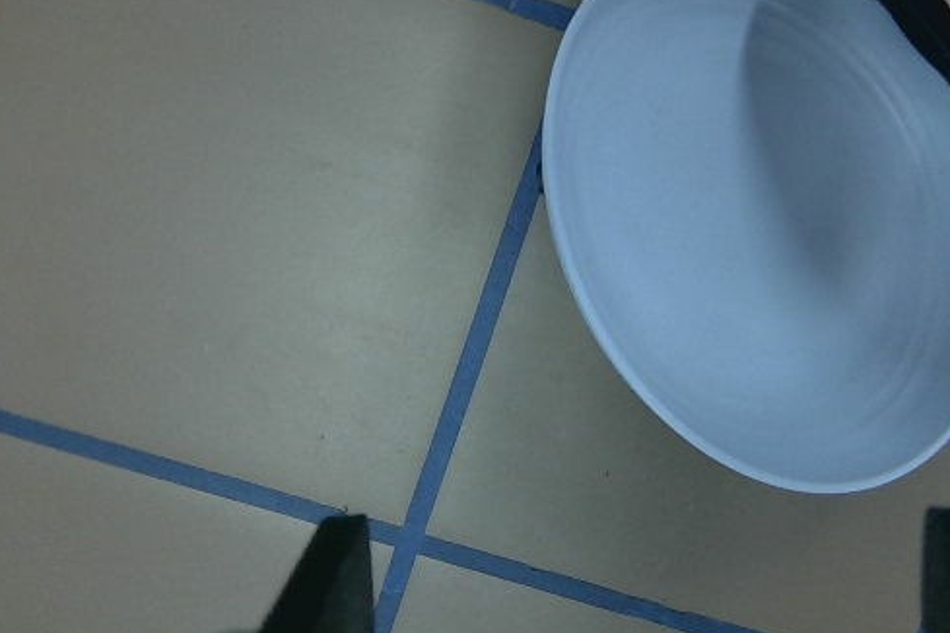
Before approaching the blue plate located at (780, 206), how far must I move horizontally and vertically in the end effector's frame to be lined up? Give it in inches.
2.7 in to the right, then 1.4 in up
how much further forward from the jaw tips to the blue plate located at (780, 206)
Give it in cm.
approx. 20.0 cm
